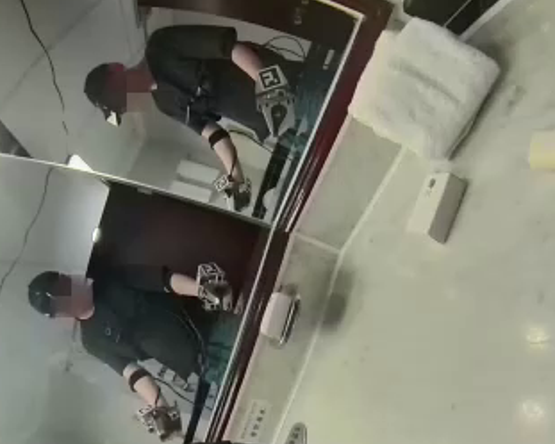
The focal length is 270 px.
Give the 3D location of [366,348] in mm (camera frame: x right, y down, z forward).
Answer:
(117, 152, 309)

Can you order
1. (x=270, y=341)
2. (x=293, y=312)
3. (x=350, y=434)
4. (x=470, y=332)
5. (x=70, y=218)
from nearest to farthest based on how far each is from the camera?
(x=470, y=332) < (x=350, y=434) < (x=293, y=312) < (x=270, y=341) < (x=70, y=218)

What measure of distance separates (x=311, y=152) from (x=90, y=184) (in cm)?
185.9

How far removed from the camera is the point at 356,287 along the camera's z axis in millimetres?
402

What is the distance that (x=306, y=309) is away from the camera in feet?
1.523

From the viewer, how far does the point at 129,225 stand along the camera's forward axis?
138.0 centimetres

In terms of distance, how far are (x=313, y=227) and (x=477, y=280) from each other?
0.295m

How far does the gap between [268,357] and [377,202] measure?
31.9 cm

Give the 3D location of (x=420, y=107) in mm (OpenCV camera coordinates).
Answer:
(153, -128, 287)

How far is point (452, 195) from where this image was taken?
0.263m

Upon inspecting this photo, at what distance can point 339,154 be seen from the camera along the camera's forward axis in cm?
42.0

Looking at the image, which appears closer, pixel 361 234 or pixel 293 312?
pixel 293 312

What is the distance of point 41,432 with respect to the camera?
116.2 cm

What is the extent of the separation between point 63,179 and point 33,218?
0.373m

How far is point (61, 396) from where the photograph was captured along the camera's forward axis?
1312 mm

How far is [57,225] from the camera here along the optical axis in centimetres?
157.8

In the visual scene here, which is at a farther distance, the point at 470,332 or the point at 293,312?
the point at 293,312

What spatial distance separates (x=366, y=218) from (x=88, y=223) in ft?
6.116

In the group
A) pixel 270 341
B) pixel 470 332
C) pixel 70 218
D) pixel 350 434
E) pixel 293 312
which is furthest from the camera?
pixel 70 218

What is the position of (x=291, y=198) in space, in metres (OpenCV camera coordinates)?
(0.024, -0.038, 0.458)

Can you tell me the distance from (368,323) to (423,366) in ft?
0.387

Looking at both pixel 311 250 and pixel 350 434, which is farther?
pixel 311 250

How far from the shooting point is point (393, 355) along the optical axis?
0.851 ft
